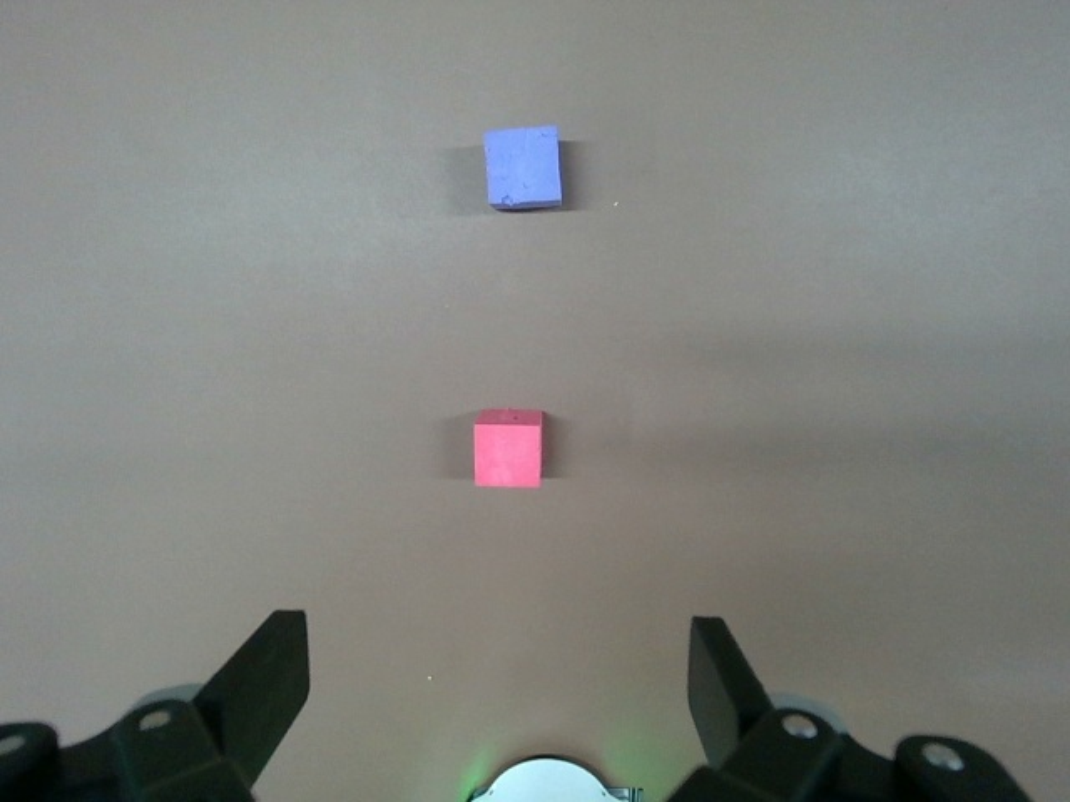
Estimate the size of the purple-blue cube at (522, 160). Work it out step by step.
Real size: about 6.3 cm
Edge pixels: (520, 129), (526, 208)
Apparent size = sqrt((526 - 520)^2 + (208 - 129)^2) = 79 px
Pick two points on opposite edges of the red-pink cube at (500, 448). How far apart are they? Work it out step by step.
Real size: about 5.9 cm
Edge pixels: (475, 448), (540, 448)
Apparent size = 540 - 475 = 65 px
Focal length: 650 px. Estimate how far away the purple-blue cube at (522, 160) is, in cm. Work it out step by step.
Distance from the camera = focal length * real size / apparent size = 650 * 6.3 / 79 = 51.8 cm
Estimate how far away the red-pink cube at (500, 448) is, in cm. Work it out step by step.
Distance from the camera = focal length * real size / apparent size = 650 * 5.9 / 65 = 59.0 cm
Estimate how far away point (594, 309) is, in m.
0.616
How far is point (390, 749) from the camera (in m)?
0.722
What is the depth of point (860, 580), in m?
0.667
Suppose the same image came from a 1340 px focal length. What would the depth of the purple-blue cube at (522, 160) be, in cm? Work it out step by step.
Distance from the camera = focal length * real size / apparent size = 1340 * 6.3 / 79 = 106.9 cm
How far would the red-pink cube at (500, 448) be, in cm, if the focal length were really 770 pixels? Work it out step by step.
Distance from the camera = focal length * real size / apparent size = 770 * 5.9 / 65 = 69.9 cm
